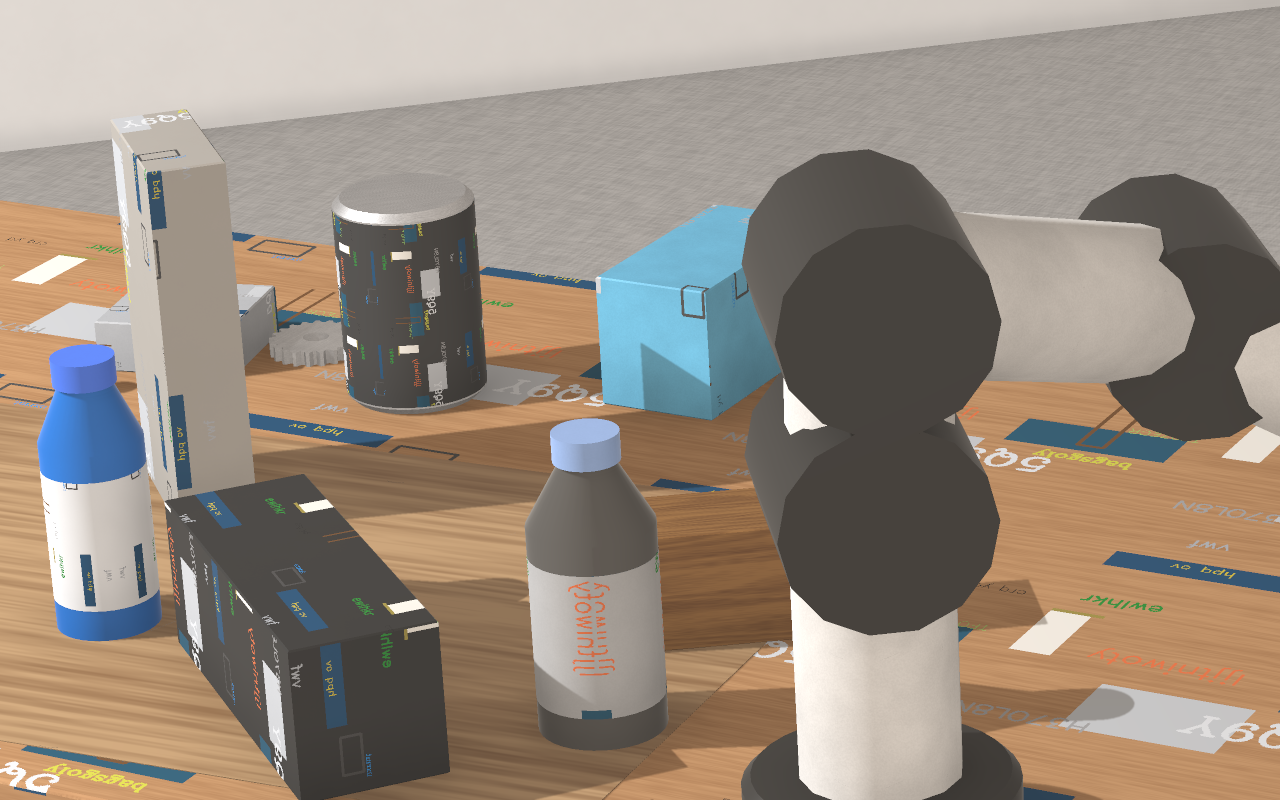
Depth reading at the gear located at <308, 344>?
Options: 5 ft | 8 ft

8 ft

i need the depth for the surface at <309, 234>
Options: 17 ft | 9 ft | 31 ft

17 ft

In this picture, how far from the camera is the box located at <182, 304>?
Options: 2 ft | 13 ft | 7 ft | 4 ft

7 ft

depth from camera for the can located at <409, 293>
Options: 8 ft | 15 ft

8 ft

